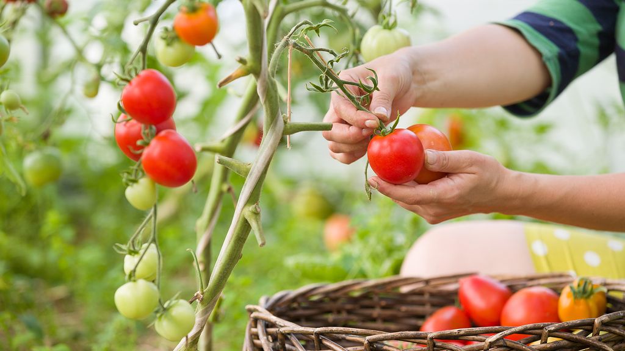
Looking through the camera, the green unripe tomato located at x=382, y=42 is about 107.4 cm away.
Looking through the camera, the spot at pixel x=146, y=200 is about 84.4 cm away.
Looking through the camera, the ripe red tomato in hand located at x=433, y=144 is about 98.6 cm away.
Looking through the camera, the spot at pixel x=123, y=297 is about 82.2 cm away.
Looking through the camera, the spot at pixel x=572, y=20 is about 132.5 cm away.
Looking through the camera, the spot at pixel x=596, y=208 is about 110.0 cm away.
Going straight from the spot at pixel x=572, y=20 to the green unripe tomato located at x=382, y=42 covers 40.5 cm.
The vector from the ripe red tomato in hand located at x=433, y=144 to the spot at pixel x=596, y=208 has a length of 26.2 cm.
